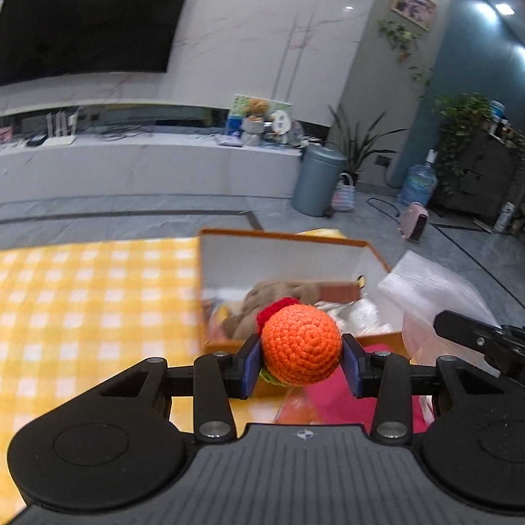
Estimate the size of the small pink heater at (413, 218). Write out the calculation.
Physical size ~ 25.0 cm
Endpoints: (406, 239), (419, 203)
Size in the image = sqrt((419 - 406)**2 + (239 - 203)**2) = 38 px
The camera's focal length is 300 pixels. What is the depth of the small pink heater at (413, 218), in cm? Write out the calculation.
Depth = focal length * physical size / size in the image = 300 * 25.0 / 38 = 197.4 cm
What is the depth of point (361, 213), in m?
2.07
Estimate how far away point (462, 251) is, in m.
2.08
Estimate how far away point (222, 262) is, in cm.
44.8
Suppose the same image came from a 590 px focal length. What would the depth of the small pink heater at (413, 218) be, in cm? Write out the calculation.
Depth = focal length * physical size / size in the image = 590 * 25.0 / 38 = 388.2 cm
